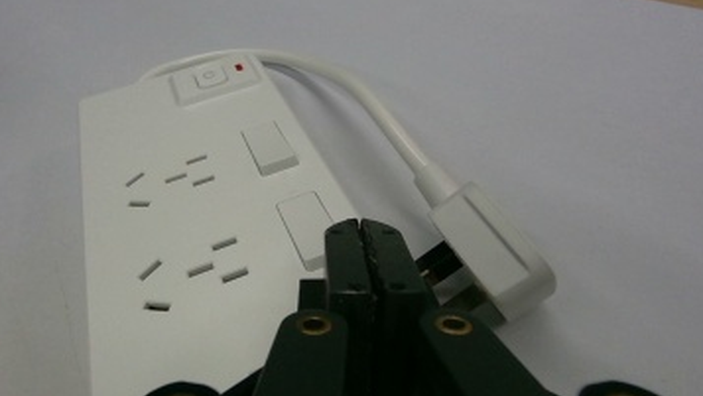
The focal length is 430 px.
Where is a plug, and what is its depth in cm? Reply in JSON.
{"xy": [512, 272], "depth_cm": 10.7}
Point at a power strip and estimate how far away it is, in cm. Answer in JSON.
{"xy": [213, 198], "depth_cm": 14.4}
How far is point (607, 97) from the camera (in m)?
0.200
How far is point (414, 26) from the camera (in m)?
0.261
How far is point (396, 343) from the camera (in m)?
0.076
